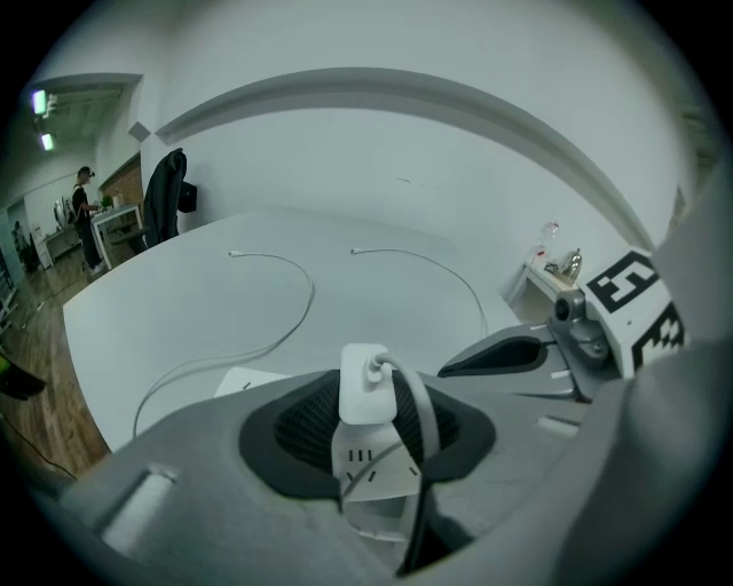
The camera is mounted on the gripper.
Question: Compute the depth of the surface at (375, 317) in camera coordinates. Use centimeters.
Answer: 26.0 centimeters

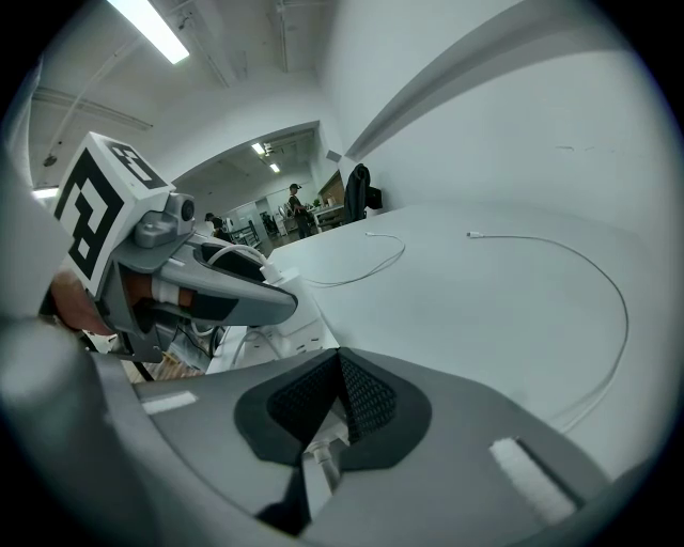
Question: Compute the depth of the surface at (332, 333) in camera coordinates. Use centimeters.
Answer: 17.7 centimeters

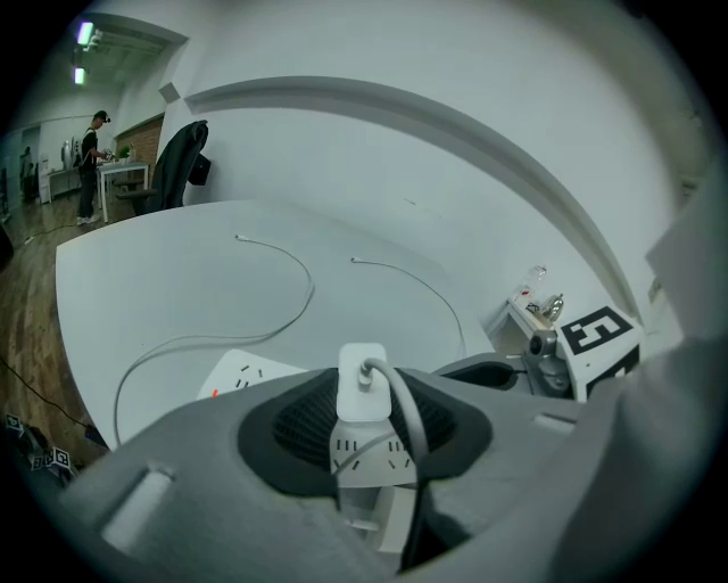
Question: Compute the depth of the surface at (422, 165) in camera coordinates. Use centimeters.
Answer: 79.2 centimeters

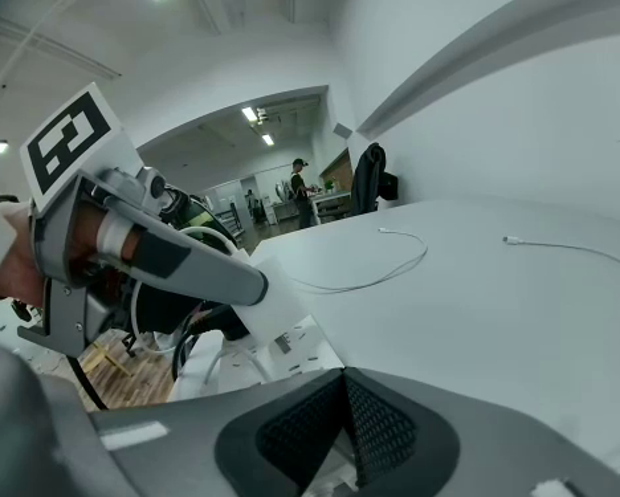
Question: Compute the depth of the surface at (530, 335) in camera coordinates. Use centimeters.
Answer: 9.1 centimeters

